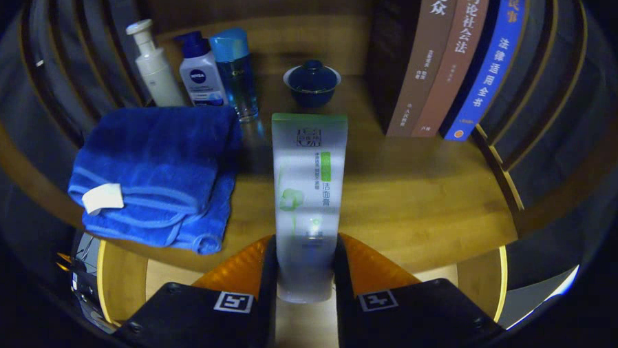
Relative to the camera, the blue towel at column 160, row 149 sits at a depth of 18.0 cm.
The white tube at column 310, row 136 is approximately 3.3 cm in width.
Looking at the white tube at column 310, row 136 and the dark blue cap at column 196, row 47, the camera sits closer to the white tube.
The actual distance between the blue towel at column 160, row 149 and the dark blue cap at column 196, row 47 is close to 15.0 cm.
